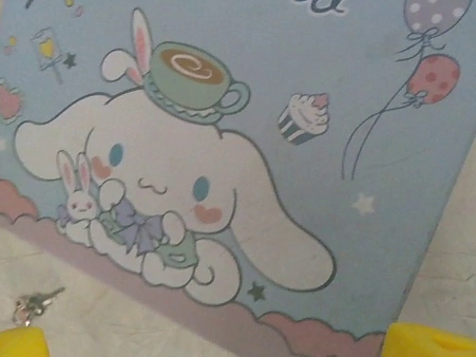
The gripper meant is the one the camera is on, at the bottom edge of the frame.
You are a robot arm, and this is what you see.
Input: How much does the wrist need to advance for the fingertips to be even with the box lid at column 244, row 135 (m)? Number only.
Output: 0.054
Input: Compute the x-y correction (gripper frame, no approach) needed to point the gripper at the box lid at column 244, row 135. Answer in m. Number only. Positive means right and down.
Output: (0.010, -0.031)
